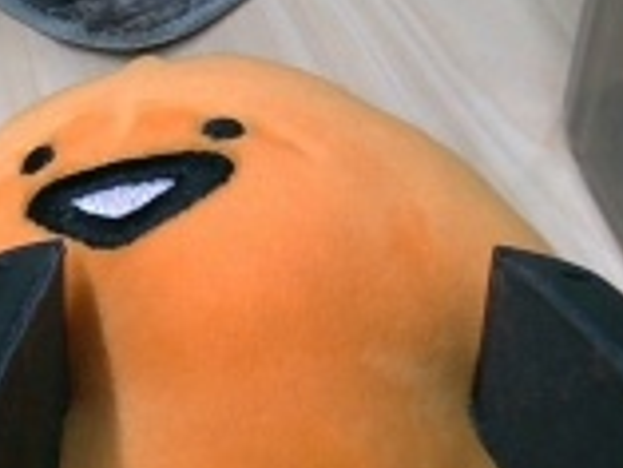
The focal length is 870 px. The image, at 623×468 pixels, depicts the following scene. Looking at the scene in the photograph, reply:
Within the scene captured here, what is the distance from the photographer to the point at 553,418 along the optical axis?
0.289 ft

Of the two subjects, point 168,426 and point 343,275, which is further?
point 343,275

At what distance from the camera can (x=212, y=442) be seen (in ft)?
0.309

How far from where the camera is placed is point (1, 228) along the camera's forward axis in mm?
129

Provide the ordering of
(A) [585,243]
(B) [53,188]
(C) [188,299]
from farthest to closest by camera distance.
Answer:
(A) [585,243] → (B) [53,188] → (C) [188,299]

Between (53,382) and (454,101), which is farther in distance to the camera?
(454,101)

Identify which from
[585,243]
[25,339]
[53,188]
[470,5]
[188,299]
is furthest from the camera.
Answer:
[470,5]

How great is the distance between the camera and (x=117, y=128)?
0.152 metres

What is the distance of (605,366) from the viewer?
80 mm

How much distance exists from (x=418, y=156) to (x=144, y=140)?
4.9 centimetres

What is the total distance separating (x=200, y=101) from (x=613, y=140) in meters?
0.108

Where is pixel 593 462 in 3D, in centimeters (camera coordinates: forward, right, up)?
(8.1, 2.5, -2.1)

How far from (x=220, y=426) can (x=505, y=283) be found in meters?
0.035

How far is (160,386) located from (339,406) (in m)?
0.021

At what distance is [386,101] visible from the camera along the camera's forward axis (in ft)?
0.834

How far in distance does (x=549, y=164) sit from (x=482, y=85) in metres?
0.033

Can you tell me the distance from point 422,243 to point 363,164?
20 mm

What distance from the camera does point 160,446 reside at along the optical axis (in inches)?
3.69

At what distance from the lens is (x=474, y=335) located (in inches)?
4.76

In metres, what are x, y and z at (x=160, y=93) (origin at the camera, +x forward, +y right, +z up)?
(0.161, -0.029, 0.027)

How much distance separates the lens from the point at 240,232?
0.121 m

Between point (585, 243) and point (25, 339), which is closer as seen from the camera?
point (25, 339)

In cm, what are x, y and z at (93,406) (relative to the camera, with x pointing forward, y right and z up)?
(9.8, -2.6, -2.0)
